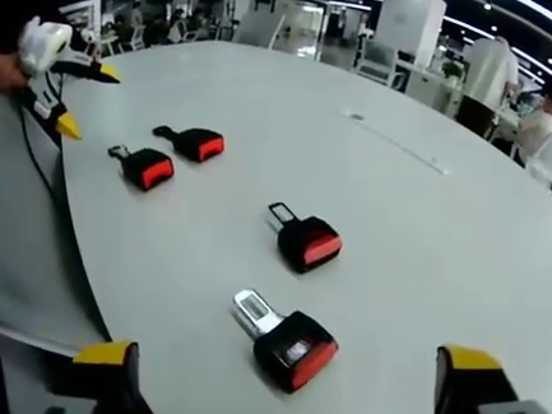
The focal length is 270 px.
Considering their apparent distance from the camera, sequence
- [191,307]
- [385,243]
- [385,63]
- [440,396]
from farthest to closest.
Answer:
[385,63] → [385,243] → [191,307] → [440,396]

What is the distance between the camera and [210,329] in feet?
0.641

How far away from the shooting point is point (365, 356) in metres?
0.190

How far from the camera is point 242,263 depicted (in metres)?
0.251

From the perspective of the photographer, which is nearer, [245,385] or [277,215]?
[245,385]

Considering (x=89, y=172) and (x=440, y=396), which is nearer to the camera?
(x=440, y=396)

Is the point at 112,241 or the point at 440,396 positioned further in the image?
the point at 112,241

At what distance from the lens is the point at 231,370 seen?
0.562 ft

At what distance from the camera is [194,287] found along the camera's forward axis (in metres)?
0.223

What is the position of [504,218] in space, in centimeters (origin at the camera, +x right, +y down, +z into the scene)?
(45.2, 1.0, 39.4)

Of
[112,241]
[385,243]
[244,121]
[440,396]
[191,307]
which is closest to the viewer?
[440,396]

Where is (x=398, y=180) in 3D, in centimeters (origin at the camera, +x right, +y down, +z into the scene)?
(20.1, -4.7, 41.3)

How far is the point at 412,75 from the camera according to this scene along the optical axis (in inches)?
103.66

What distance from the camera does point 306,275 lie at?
24.8cm

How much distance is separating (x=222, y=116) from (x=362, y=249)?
381 mm

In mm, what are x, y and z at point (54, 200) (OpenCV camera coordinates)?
(-317, -18, 291)

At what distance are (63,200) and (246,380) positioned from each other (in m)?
0.351

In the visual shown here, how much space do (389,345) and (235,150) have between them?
1.109 ft

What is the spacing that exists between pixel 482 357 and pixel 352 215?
0.851ft

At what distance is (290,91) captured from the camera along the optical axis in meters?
0.715

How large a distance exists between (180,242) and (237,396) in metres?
0.160

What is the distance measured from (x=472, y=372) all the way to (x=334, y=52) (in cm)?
526.3

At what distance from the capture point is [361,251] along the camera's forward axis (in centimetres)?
28.1
